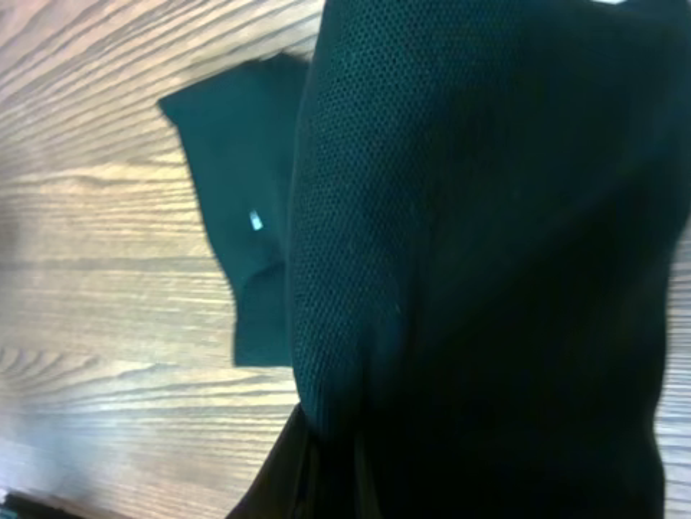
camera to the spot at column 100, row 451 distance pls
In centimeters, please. Close to 45.6 centimeters.
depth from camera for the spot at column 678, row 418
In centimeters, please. Around 23.9 centimeters.
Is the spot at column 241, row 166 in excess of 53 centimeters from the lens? no
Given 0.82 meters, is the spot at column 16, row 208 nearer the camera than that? yes
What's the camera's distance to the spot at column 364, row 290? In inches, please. About 3.3 inches.
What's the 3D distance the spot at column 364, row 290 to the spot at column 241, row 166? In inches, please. Approximately 8.8 inches.
